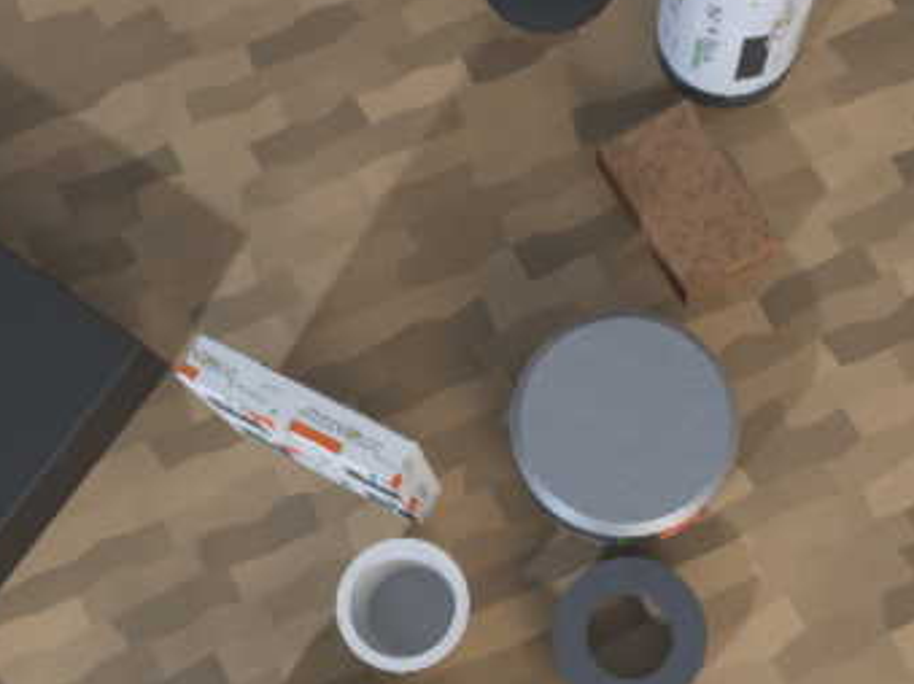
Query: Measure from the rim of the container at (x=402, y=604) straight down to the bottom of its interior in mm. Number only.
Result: 33
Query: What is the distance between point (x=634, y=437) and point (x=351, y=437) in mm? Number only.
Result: 115
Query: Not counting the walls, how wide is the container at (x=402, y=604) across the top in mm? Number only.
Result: 38
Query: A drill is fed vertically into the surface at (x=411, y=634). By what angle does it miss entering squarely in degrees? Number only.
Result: 0
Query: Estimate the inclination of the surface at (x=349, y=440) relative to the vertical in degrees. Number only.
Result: 89
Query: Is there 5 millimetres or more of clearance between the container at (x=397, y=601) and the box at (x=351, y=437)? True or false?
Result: True.
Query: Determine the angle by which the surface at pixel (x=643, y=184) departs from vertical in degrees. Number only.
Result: 89
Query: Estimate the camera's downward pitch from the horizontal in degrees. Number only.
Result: 75
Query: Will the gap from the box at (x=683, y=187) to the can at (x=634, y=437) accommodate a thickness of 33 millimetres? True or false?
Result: False.
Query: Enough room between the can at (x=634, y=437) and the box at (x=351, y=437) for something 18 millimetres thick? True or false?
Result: True.
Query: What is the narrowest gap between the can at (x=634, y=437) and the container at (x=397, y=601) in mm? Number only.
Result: 39
